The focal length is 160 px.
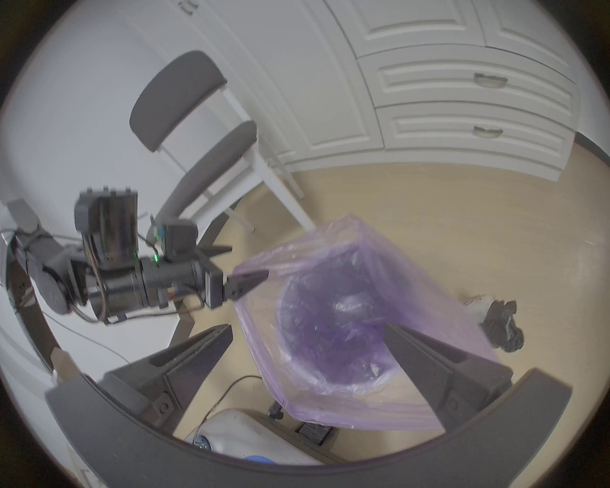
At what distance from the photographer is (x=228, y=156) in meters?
0.247

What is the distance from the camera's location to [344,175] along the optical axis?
74.5cm

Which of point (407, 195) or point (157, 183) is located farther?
point (157, 183)

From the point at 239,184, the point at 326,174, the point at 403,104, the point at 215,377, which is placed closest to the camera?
the point at 239,184

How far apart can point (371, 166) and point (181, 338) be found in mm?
1312

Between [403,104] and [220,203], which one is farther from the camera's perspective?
[403,104]

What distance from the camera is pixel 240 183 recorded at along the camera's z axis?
0.311 meters

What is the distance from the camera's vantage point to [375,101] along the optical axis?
1.395ft

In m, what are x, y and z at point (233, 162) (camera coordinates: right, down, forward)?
(-0.124, -0.144, 0.256)

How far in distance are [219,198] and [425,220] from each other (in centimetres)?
58.4

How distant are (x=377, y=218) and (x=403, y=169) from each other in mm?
281

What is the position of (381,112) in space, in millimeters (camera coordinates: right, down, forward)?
(274, -471, 455)

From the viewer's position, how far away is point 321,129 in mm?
631

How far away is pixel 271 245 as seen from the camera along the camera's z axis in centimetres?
74.6

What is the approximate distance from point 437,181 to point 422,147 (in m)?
0.152

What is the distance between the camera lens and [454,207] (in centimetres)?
41.3

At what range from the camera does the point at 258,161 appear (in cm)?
28.6

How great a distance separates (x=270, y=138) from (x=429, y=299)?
3.211 ft

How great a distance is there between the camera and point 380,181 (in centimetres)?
62.2

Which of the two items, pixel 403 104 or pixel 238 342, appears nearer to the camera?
pixel 403 104

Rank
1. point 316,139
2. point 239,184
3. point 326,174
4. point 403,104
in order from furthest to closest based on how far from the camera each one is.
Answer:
point 326,174 → point 316,139 → point 403,104 → point 239,184

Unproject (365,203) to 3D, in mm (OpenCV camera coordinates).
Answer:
(238, -158, 605)

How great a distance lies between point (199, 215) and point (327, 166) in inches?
28.27
